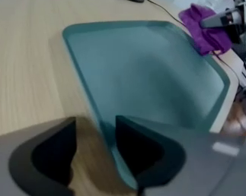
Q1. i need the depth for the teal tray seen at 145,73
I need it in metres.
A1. ~0.171m

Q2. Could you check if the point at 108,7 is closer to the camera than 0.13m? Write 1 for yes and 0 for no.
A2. 0

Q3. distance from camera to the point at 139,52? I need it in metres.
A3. ~0.191m

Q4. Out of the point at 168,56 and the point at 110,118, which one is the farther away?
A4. the point at 168,56

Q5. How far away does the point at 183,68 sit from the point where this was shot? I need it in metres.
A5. ~0.224m

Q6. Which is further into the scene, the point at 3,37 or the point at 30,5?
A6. the point at 30,5

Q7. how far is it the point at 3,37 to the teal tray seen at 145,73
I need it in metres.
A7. ~0.222m

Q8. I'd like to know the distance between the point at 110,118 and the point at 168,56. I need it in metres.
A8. ~0.164m

